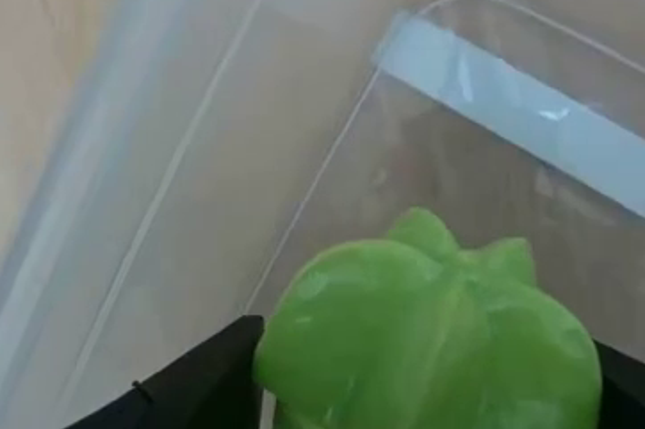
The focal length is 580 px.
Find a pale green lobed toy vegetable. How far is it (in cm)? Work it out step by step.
Position in the image: (428, 367)
Endpoints: (261, 382), (599, 382)
Size in pixels = 599 − 261 = 338 px
Real size ≈ 4.8 cm
Depth = focal length × real size / size in pixels = 580 × 4.8 / 338 = 8.2 cm
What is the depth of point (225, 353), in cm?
8.6
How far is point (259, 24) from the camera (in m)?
0.115
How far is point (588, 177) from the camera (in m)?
0.108
